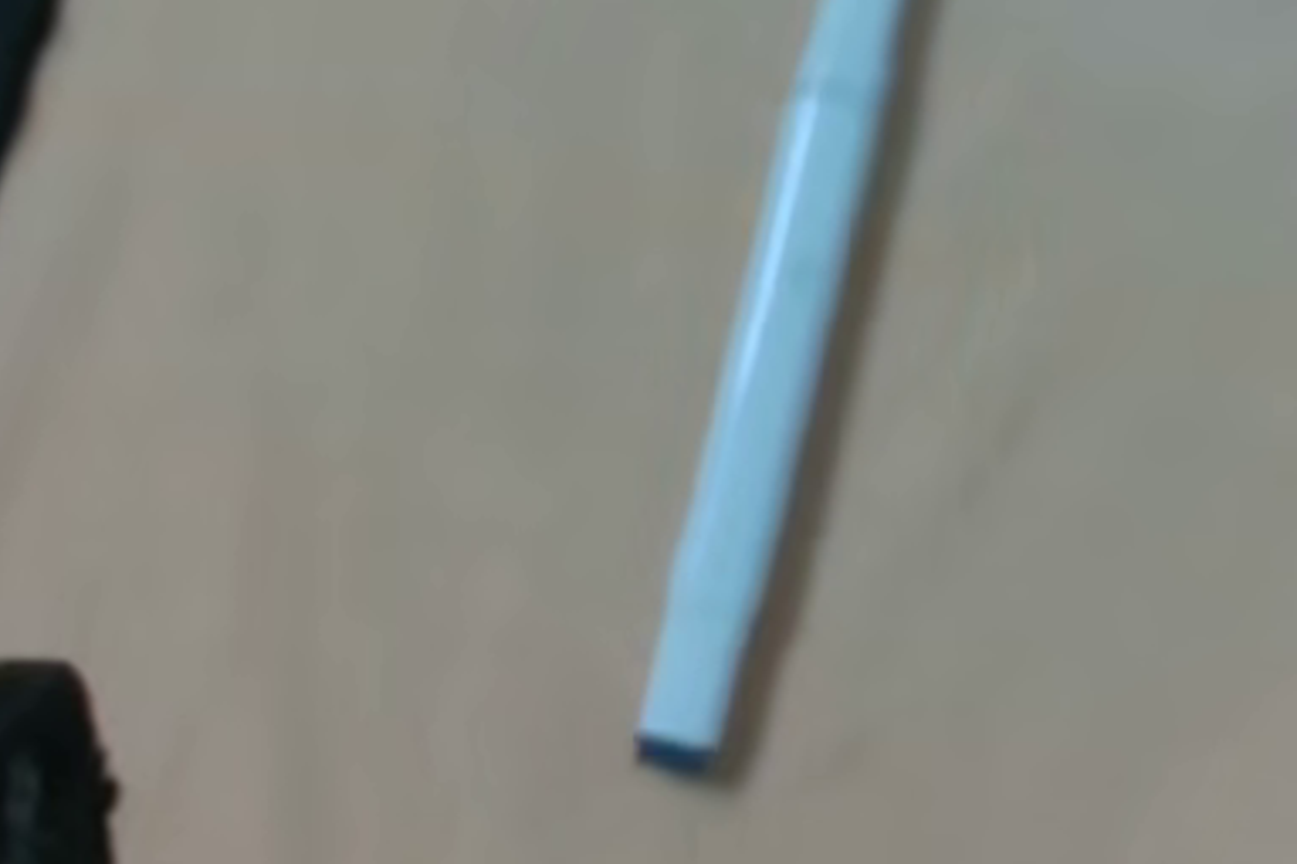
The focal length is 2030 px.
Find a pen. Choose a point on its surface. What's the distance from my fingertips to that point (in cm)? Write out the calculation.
Where the fingertips would meet: at (894, 804), depth ≈ 12.0 cm
Pen: at (848, 66), depth ≈ 33.1 cm
Forward = object depth - fingertip depth = 33.1 - 12.0 = 21.1 cm
Right of the fingertips ≈ 0.1 cm
Down from the fingertips ≈ -6.6 cm
Total distance = √(forward² + right² + down²) = √(21.1² + 0.1² + (-6.6)²) = 22.1 cm
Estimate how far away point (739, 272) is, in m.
0.34
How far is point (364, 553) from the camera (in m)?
0.33
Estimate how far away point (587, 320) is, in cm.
33.9
